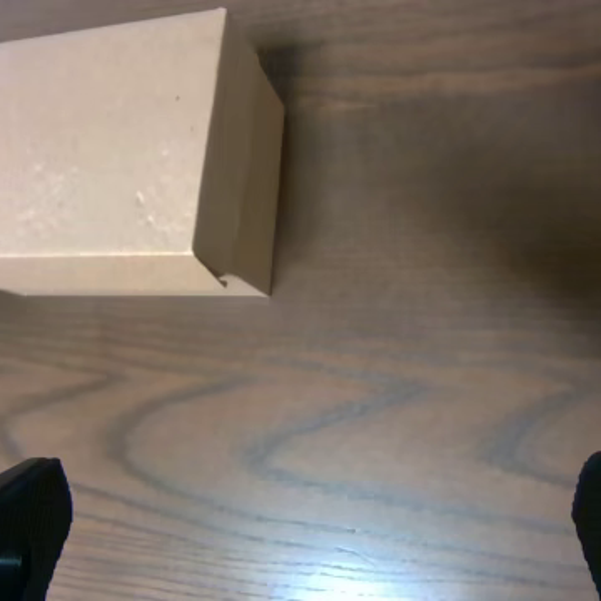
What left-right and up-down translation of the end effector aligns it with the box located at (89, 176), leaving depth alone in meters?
Left by 0.113 m / up by 0.015 m

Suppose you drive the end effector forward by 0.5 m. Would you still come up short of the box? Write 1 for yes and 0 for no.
0

